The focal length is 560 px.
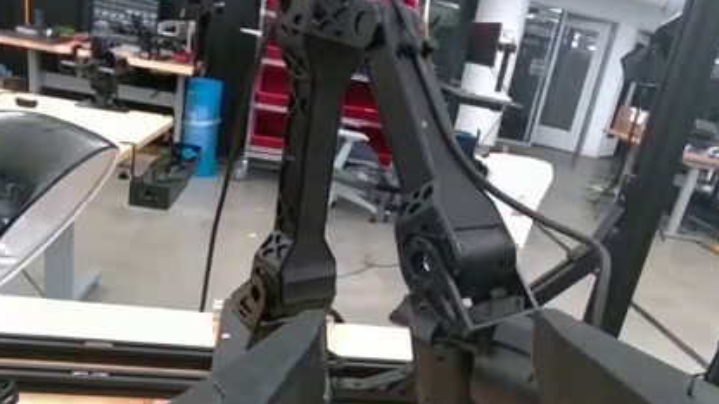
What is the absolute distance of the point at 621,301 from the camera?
23.71 inches

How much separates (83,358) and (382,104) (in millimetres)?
429

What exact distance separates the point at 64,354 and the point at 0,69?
4.322 m

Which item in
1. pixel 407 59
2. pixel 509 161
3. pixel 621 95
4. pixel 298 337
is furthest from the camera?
pixel 621 95

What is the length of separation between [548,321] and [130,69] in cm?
418.2

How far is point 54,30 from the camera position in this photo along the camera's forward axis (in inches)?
160.87

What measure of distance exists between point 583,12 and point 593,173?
4.878 feet

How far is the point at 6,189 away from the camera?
327 mm

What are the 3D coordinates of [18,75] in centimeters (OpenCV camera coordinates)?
(-242.9, -89.9, 414.1)

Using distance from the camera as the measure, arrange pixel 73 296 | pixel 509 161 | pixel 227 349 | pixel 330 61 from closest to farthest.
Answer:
pixel 330 61, pixel 227 349, pixel 73 296, pixel 509 161

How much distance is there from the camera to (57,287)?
2171 mm

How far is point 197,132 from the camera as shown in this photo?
4.165m

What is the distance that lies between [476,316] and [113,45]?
13.373 ft

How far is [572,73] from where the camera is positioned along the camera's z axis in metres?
5.252

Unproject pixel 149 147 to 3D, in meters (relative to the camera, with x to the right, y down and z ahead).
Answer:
(-0.839, -0.214, 2.298)

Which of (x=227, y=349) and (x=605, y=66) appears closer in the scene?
(x=227, y=349)

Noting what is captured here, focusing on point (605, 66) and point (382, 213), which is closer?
point (382, 213)

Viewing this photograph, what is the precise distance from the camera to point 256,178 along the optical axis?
14.596 feet

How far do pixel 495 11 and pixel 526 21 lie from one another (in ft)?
1.189

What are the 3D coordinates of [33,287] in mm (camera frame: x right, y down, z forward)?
(-1235, 327, 2147)

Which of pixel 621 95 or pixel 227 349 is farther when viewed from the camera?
pixel 621 95

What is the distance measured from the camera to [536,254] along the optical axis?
3.807m

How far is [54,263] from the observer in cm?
215.3
